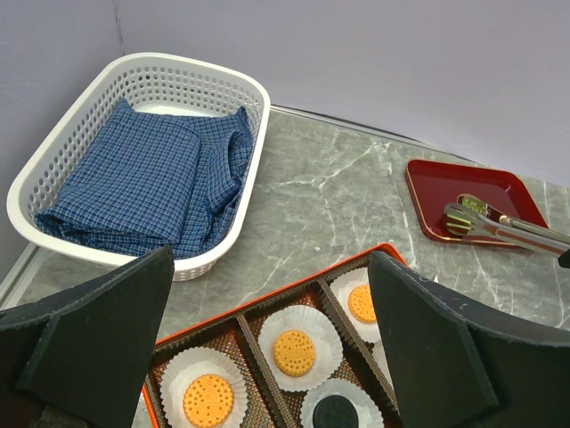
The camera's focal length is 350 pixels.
### Which way does the blue checked cloth at column 157, row 182 travel if it's shoved inward, toward the photo's middle, left or right?
Right

### Using only one horizontal arrow key, which one, right or left, walks a crosshair from the orange cookie at column 208, row 397 onto the black cookie at column 335, row 412?
Right

### Would a person facing the camera see the black cookie at column 335, row 412 to the right of the orange cookie at column 208, row 397?
No

